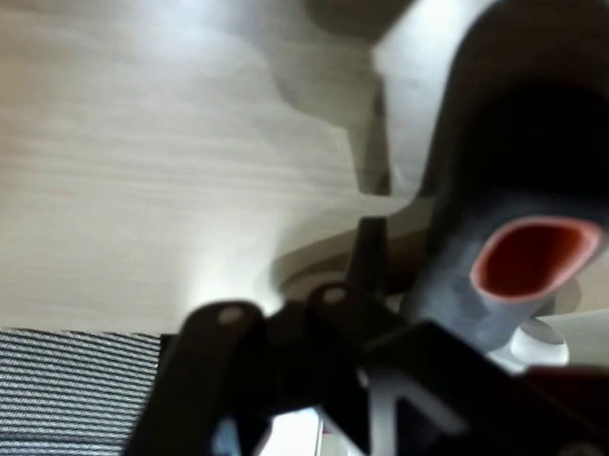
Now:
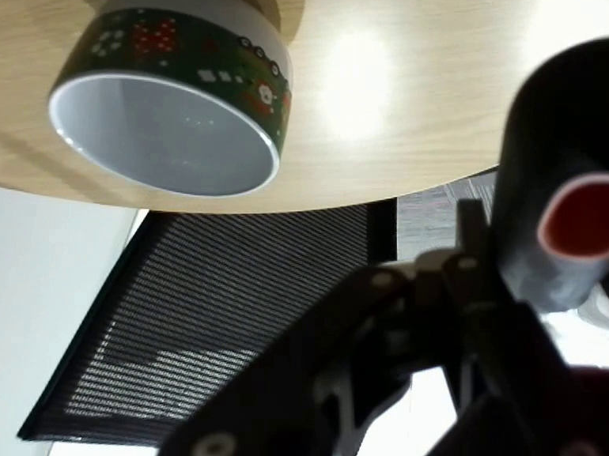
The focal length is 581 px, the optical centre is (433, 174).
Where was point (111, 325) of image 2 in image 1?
out of view
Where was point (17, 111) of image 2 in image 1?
out of view
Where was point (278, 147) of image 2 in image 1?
out of view
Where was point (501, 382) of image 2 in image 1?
on the gripper
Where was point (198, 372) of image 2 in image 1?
out of view
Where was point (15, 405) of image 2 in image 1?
out of view
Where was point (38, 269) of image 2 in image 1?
out of view
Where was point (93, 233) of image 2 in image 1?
out of view
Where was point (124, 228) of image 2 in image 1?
out of view
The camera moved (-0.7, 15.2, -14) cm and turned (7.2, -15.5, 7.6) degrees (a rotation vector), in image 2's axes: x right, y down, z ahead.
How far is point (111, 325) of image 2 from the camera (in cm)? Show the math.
Match in image 1: out of view, so can't triangulate
Depth ≈ 64.1 cm
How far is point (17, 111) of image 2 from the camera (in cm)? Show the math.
Match in image 1: out of view, so can't triangulate
Depth ≈ 46.4 cm
